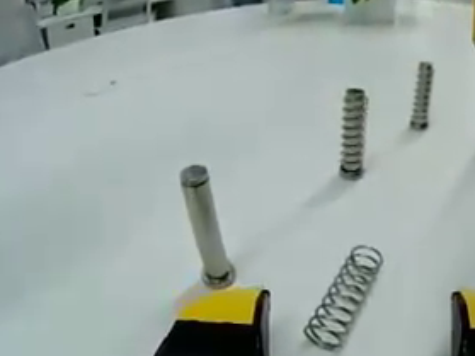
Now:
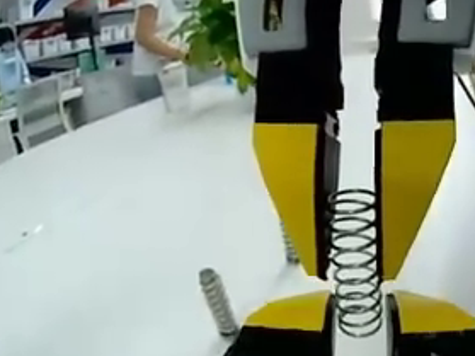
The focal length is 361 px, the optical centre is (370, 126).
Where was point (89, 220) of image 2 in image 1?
[189, 78]
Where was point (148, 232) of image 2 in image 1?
[258, 91]
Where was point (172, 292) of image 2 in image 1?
[286, 136]
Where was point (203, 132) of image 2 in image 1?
[311, 31]
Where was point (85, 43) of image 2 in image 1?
out of view
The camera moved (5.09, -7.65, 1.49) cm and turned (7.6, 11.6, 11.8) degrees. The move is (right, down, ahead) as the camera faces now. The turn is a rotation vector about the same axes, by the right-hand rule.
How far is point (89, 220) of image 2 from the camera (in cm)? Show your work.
Match in image 1: (189, 78)
Lens distortion: too large to triangulate
Estimated depth ~ 36.3 cm
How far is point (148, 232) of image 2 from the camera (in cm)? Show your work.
Match in image 1: (258, 91)
Lens distortion: too large to triangulate
Estimated depth ~ 34.6 cm
